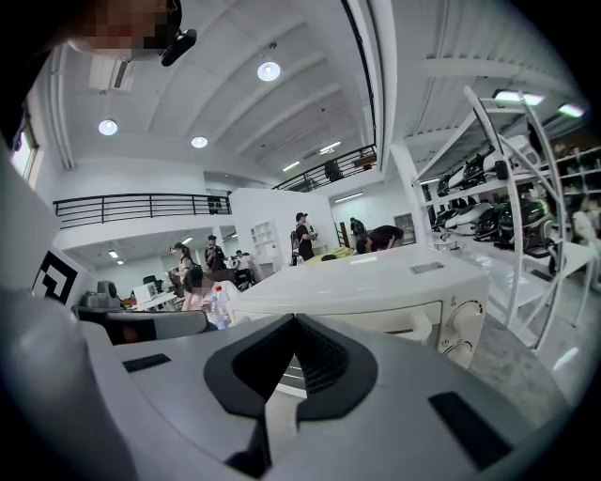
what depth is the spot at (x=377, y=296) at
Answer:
0.15 meters.
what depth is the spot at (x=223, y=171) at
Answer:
4.69 meters.
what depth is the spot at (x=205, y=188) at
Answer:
4.26 meters.
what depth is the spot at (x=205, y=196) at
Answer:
4.22 meters.
